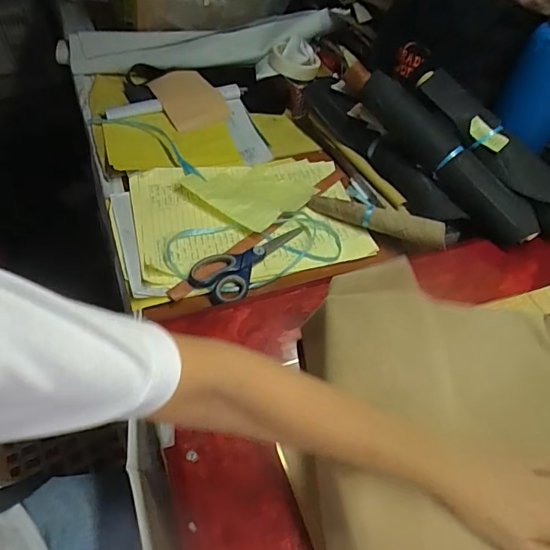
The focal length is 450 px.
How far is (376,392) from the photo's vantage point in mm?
408

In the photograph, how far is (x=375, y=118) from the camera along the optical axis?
27.81 inches

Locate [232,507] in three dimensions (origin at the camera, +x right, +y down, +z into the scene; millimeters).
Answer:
(-38, 208, 405)

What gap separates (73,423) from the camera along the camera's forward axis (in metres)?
0.24

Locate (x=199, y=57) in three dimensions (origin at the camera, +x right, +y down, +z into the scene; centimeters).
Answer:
(-15.7, -44.9, 91.6)

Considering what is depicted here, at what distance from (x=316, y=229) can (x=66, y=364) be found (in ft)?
1.62

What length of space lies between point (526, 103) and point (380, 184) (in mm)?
219

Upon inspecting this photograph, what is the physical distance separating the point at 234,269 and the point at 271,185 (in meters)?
0.19

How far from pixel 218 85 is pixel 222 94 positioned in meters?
0.04

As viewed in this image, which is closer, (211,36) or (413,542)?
(413,542)

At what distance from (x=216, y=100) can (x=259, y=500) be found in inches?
26.12

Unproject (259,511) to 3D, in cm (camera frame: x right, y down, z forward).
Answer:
(-1.4, 21.1, 40.5)

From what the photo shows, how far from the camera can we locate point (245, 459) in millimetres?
431

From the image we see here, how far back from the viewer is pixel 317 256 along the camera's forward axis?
0.64m

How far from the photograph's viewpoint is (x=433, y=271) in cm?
59.0

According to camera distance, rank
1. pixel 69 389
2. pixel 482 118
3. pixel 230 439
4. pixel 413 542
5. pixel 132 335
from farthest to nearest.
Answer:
pixel 482 118, pixel 230 439, pixel 413 542, pixel 132 335, pixel 69 389

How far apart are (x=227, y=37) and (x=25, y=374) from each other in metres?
0.87

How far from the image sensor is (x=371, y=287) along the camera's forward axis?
1.469ft

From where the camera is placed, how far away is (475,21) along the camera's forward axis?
0.70 m

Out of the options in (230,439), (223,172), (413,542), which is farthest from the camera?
(223,172)

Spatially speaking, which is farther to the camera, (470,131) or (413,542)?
(470,131)

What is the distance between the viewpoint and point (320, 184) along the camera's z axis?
2.416ft

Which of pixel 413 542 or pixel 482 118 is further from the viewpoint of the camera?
pixel 482 118
